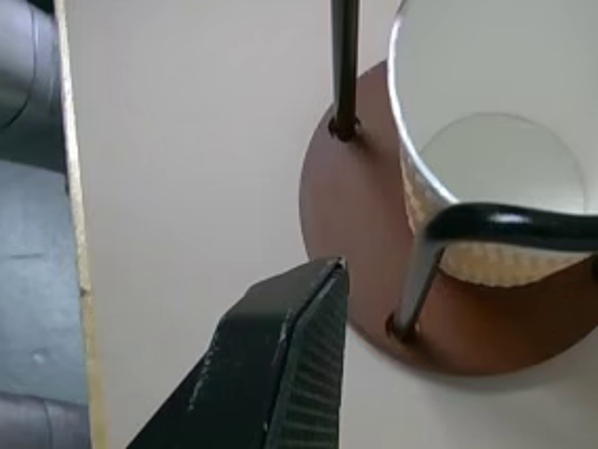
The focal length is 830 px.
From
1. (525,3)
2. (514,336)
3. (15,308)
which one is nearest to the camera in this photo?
(525,3)

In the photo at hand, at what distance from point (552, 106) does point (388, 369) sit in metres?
0.091

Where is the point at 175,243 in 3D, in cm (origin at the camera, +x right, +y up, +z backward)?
(-3.6, -0.5, -25.7)

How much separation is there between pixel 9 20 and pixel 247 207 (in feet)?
0.786

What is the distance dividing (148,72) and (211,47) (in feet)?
0.069

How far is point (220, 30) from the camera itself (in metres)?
0.274

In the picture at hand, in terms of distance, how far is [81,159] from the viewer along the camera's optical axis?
0.264 meters

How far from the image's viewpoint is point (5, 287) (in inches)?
39.61

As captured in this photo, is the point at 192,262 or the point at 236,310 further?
the point at 192,262

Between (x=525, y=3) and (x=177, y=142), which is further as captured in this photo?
(x=177, y=142)

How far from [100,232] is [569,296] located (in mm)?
140

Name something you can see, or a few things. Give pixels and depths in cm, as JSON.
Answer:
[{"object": "nested cup", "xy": [550, 102], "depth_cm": 23.2}]

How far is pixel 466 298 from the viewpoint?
0.244 m

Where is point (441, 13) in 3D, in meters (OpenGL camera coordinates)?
(0.033, 0.050, -0.193)

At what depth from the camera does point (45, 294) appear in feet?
3.299

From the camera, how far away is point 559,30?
0.204 metres

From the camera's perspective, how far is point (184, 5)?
0.909 feet

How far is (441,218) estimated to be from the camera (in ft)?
0.484
